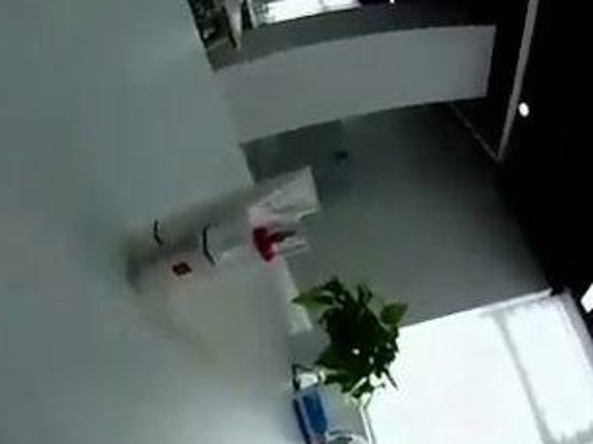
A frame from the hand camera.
1. Estimate how far the potted plant at (352, 333) lies from the point at (107, 365) in the physical scene. [m]
1.01m.
2. Estimate how far the point at (410, 385) lies from the point at (381, 145) in the physical scene. [m]
2.15m.
3. Estimate how far the point at (396, 143) lies from the point at (396, 224) in the physical scene. [m]
0.93m.
4. Estimate how far the point at (356, 213) lies from the point at (520, 282) in the physical scene. [m]
1.40m.
5. Which is nearer to us in this shot, the point at (381, 145) or the potted plant at (352, 333)?
The potted plant at (352, 333).
6. What's the camera's distance to the point at (107, 365)? [m]
0.27m.
7. From where this photo was taken, how far away is the point at (520, 282)? [m]
2.72m.
